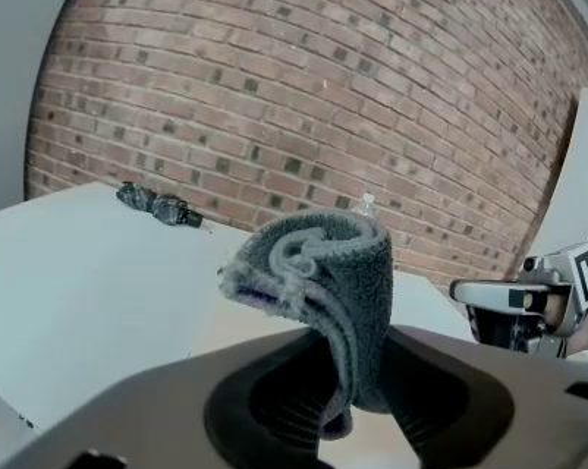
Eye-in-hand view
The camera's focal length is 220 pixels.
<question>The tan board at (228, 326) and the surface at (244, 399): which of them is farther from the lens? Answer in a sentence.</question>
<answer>Between the tan board at (228, 326) and the surface at (244, 399), the greater distance from the camera belongs to the tan board at (228, 326).</answer>
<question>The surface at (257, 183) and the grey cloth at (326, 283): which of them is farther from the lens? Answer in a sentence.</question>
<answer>Between the surface at (257, 183) and the grey cloth at (326, 283), the greater distance from the camera belongs to the surface at (257, 183).</answer>
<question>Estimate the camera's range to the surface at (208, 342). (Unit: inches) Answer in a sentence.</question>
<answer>The z-distance from the camera to the surface at (208, 342) is 12.4 inches.</answer>
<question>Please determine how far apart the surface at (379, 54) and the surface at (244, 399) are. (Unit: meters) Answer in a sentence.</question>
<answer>The straight-line distance between the surface at (379, 54) and the surface at (244, 399) is 0.780 meters.</answer>
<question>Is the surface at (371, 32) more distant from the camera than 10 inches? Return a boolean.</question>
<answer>True</answer>
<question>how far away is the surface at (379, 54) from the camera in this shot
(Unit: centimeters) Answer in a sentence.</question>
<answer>The surface at (379, 54) appears at a camera distance of 51.0 centimeters.</answer>
